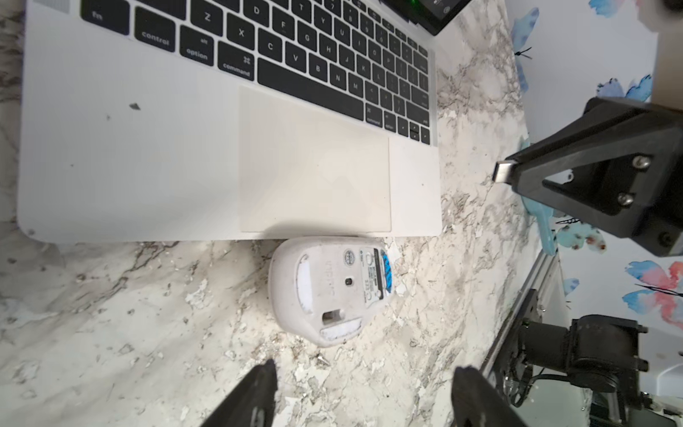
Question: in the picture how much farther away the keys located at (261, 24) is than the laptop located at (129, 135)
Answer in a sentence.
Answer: Along the optical axis, the keys located at (261, 24) is offset behind the laptop located at (129, 135) by 1.8 in.

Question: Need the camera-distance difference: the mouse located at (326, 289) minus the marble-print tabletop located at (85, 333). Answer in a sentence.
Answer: Along the optical axis, the mouse located at (326, 289) is offset behind the marble-print tabletop located at (85, 333) by 1.8 in.

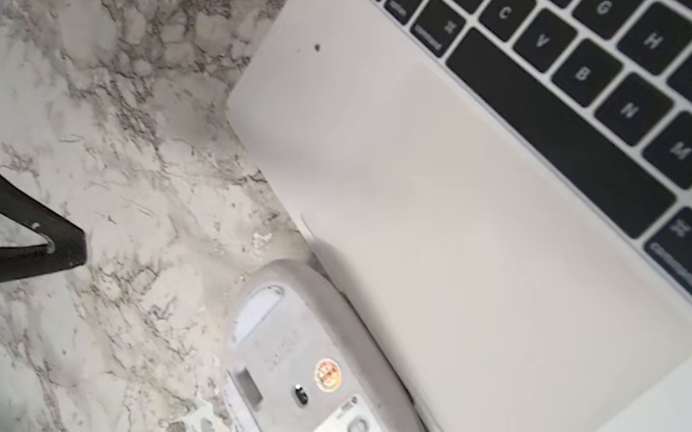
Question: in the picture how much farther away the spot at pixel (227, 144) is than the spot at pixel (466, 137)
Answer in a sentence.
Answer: Along the optical axis, the spot at pixel (227, 144) is offset behind the spot at pixel (466, 137) by 3.8 in.

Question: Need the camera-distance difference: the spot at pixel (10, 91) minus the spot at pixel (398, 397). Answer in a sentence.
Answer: Along the optical axis, the spot at pixel (10, 91) is offset behind the spot at pixel (398, 397) by 12.5 in.

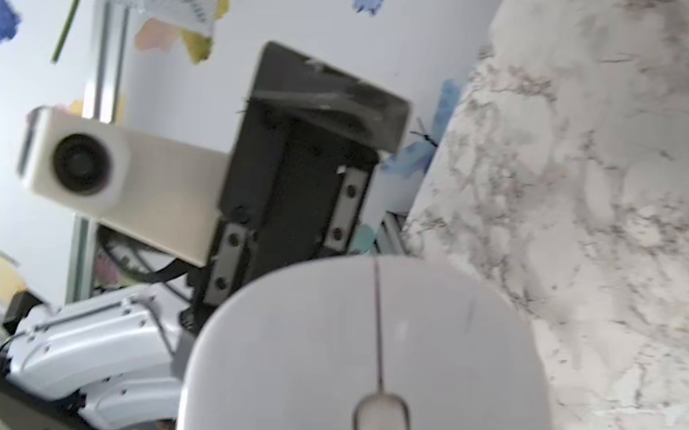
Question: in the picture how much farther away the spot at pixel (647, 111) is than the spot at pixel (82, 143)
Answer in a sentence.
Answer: Along the optical axis, the spot at pixel (647, 111) is offset behind the spot at pixel (82, 143) by 6.8 in.

